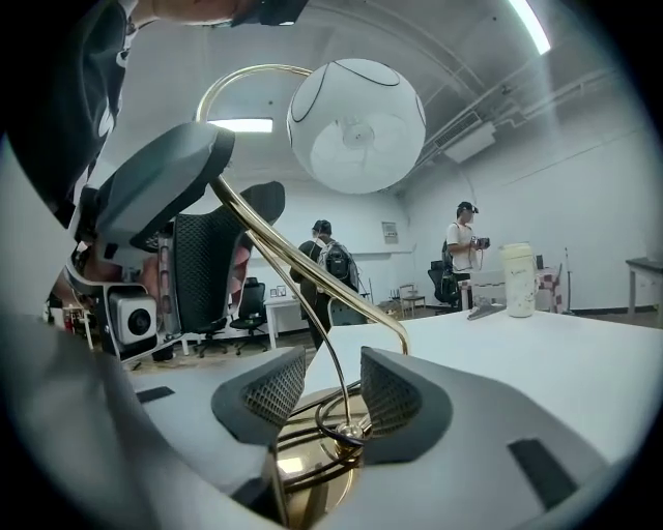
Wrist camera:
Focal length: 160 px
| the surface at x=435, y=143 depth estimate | 1852 mm |
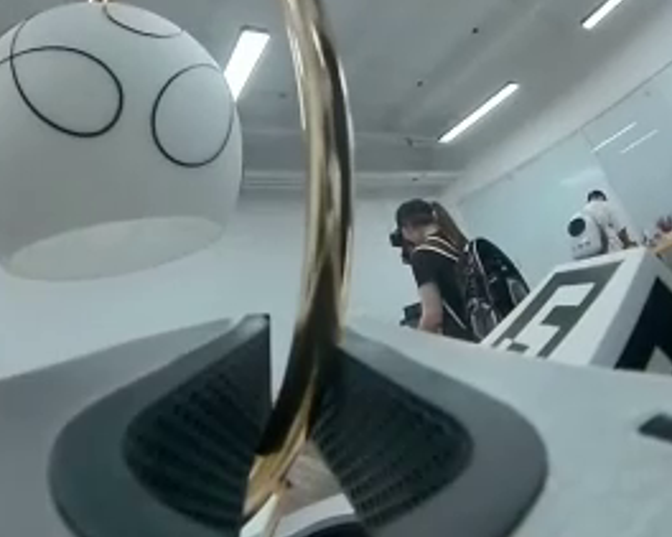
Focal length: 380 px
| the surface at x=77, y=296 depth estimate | 3155 mm |
